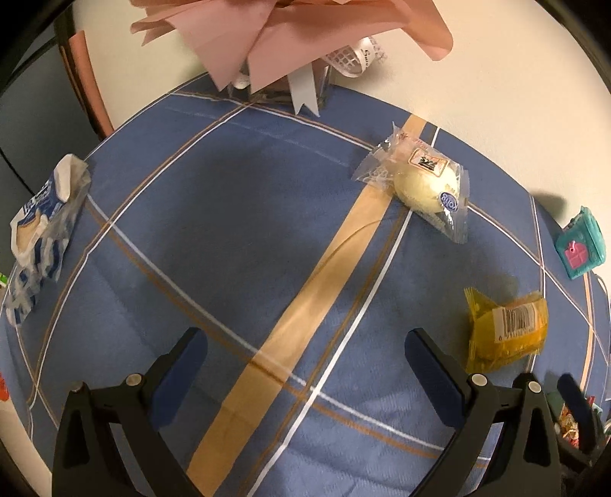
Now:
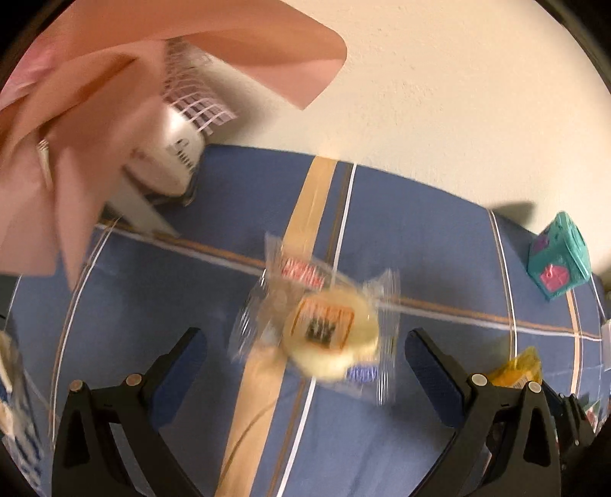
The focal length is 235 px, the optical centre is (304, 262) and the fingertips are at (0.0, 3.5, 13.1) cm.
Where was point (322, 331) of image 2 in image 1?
[429, 163]
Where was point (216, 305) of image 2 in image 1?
[341, 158]
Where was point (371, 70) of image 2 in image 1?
[459, 66]
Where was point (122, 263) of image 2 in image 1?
[259, 123]
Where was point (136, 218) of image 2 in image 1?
[298, 94]
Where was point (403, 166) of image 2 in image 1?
[471, 139]
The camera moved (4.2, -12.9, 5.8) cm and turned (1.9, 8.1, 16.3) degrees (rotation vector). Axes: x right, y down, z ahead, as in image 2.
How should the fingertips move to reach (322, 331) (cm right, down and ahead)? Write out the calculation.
Match in image 1: (429, 163)
Lens distortion: too large to triangulate
Depth ≈ 11.1 cm
Right of the camera = (x − centre x) × depth / focal length = (322 − 304) × 11.1 / 235 = 0.9 cm
Down from the camera = (y − centre y) × depth / focal length = (331 − 262) × 11.1 / 235 = 3.3 cm
Offset = (right, down, depth) − fingertips = (0.9, 3.3, 11.1) − (0.0, 3.5, 13.1) = (0.9, -0.2, -2.0) cm
Between the fingers? yes
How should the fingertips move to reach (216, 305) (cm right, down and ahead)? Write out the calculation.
Match in image 1: (341, 158)
Lens distortion: too large to triangulate
Depth ≈ 16.1 cm
Right of the camera ≈ -6.4 cm
Down from the camera ≈ 3.1 cm
Offset = (right, down, depth) − fingertips = (-6.4, 3.1, 16.1) − (0.0, 3.5, 13.1) = (-6.4, -0.4, 3.0) cm
Between the fingers? no
